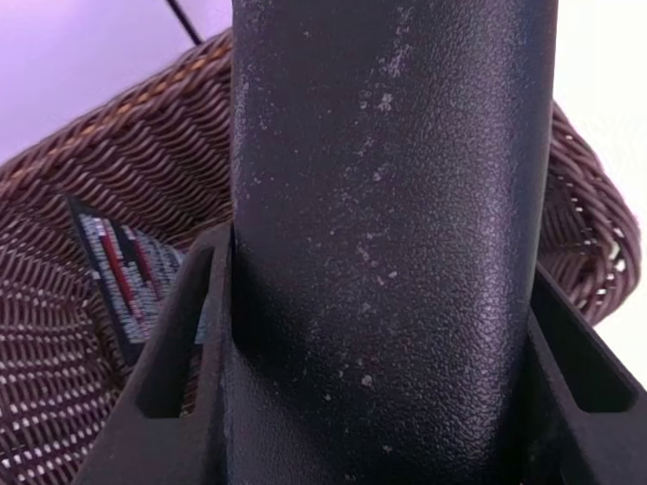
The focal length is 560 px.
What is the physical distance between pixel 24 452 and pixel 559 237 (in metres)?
0.27

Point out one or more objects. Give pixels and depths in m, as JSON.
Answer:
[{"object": "black case", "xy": [386, 236], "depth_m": 0.102}]

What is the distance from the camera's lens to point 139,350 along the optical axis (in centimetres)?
20.8

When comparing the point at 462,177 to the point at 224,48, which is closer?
the point at 462,177

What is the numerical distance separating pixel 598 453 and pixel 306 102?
0.08 meters

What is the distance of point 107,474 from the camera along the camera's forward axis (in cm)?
7.5

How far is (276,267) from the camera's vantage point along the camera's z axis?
0.12 metres

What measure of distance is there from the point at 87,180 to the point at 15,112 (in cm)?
4.9

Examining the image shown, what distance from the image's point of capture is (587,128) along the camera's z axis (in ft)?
1.11

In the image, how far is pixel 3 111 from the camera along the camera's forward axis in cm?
25.0

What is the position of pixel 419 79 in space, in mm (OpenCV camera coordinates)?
(17, -29, 100)

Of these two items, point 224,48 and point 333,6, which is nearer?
point 333,6

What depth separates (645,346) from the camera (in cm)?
29.8

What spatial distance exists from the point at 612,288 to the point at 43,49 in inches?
9.85

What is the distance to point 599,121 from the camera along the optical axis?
339 mm

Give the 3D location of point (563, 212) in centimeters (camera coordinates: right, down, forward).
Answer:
(10.1, -1.2, 23.7)

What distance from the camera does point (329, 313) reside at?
10.8 centimetres
